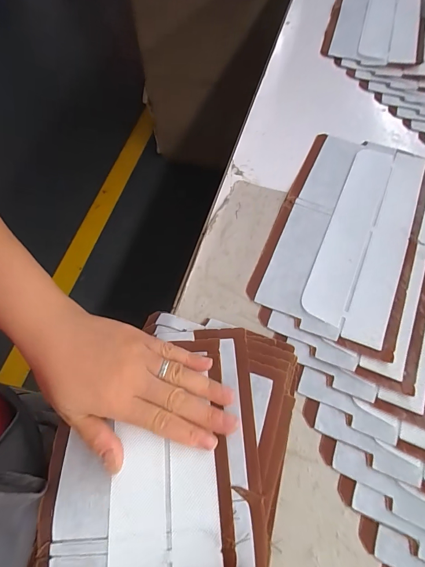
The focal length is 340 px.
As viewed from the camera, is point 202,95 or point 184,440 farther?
point 202,95

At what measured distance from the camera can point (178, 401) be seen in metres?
0.235

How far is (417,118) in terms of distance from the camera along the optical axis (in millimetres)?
403

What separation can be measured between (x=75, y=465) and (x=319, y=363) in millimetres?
193

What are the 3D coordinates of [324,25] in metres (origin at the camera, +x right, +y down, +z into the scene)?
(0.149, -0.344, 0.475)

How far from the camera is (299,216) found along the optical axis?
338mm

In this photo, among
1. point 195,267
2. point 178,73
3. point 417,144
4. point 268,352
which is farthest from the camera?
point 178,73

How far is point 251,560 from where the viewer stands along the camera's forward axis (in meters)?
0.208

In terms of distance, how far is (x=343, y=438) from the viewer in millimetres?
248

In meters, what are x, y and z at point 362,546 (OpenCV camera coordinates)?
(0.096, 0.169, 0.222)

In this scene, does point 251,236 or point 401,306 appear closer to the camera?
point 401,306

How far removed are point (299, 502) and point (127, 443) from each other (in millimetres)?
123

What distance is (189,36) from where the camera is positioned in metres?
1.036

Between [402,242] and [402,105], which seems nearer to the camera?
[402,242]

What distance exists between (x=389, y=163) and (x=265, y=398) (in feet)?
0.908

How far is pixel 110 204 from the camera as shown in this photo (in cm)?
151.6

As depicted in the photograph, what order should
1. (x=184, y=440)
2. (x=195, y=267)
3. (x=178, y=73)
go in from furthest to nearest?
(x=178, y=73) > (x=195, y=267) > (x=184, y=440)

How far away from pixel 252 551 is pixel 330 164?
342mm

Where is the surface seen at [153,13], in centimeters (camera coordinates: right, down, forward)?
(-17.9, -80.5, 103.9)

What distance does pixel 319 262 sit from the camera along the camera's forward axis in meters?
0.314

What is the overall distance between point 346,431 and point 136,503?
0.503 ft

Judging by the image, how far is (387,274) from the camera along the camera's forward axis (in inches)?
11.98

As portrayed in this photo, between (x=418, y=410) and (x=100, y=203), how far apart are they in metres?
1.432
